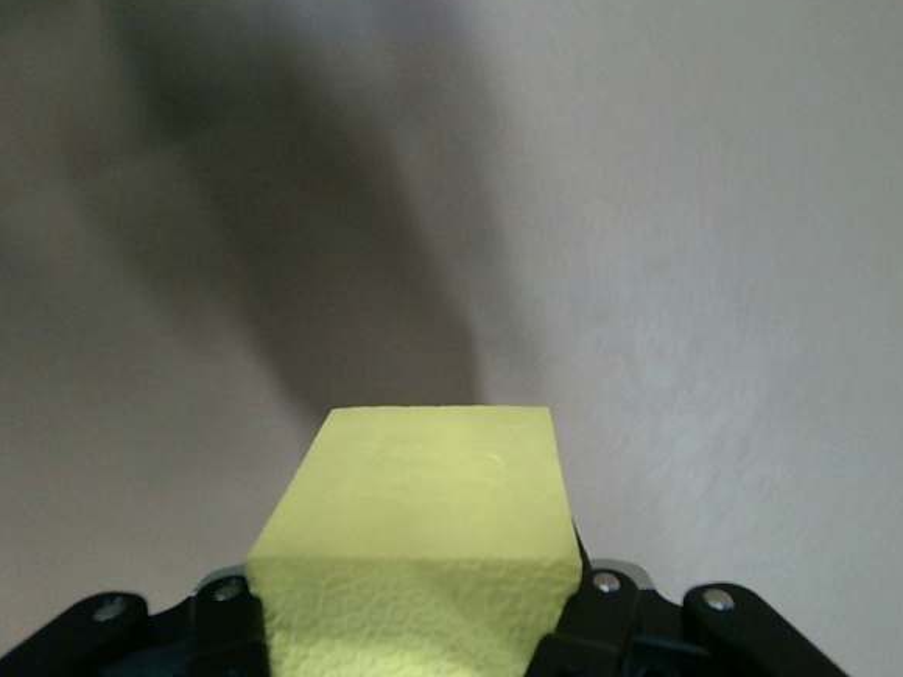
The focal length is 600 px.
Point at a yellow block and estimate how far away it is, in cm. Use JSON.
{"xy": [414, 553], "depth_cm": 10.7}
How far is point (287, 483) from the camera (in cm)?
23.6
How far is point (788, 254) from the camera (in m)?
0.214
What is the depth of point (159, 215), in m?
0.222
